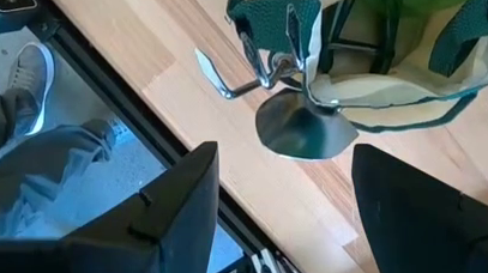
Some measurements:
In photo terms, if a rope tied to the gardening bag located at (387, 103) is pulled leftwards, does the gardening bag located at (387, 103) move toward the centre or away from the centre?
toward the centre
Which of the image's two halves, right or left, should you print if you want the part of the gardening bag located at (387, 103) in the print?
right
